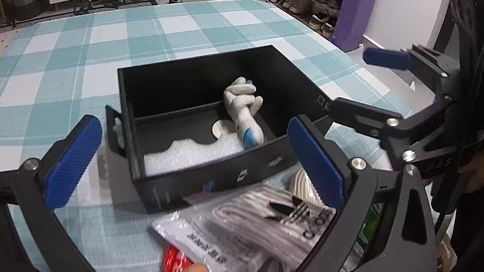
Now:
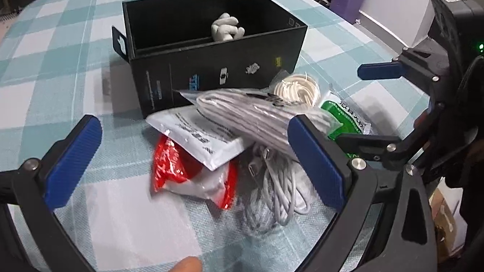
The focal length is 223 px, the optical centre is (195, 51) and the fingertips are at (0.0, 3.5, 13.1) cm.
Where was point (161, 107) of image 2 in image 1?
[169, 208]
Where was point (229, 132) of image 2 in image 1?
[248, 244]
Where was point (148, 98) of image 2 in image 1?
[153, 201]
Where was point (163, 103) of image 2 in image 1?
[171, 205]
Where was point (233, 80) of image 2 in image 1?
[252, 173]
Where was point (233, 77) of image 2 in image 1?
[253, 171]
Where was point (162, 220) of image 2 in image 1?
out of view
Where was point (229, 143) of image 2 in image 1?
[249, 263]
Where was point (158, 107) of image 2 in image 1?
[165, 208]
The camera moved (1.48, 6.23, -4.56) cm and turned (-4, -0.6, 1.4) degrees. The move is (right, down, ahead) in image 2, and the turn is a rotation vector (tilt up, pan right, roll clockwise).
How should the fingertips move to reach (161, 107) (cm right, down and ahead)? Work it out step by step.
In image 1: (169, 208)
Lens distortion: too large to triangulate
Depth ≈ 19.9 cm
Right of the camera ≈ -3.2 cm
Down from the camera ≈ 5.2 cm
From the fingertips = (right, down, depth) − fingertips = (-3.2, 5.2, 19.9) − (0.0, 3.5, 13.1) = (-3.2, 1.7, 6.8) cm
Between the fingers? no
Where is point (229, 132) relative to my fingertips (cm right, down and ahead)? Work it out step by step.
In image 1: (248, 244)
Lens distortion: too large to triangulate
Depth ≈ 16.0 cm
Right of the camera ≈ 2.6 cm
Down from the camera ≈ 6.1 cm
From the fingertips = (right, down, depth) − fingertips = (2.6, 6.1, 16.0) − (0.0, 3.5, 13.1) = (2.6, 2.6, 2.9) cm
Between the fingers? no
